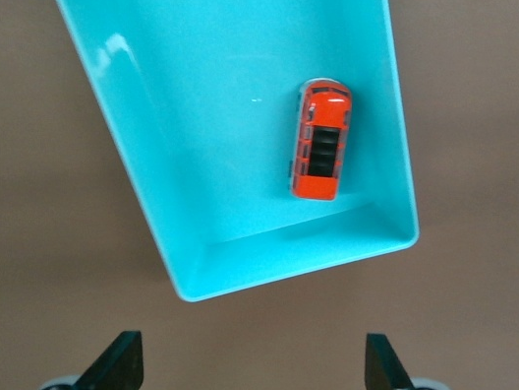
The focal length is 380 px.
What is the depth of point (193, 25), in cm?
38.0
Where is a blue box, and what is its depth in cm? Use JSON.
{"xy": [198, 54], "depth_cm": 39.0}
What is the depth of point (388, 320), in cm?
52.1
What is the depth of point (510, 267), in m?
0.506
